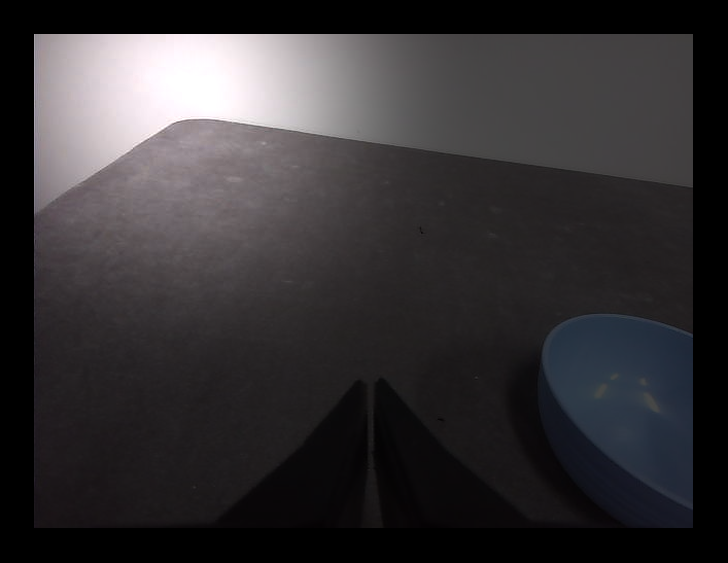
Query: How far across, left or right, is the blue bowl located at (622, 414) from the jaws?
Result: Something like 15.1cm right.
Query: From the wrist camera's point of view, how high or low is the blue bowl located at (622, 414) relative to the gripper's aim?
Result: A correction of 10.4cm down.
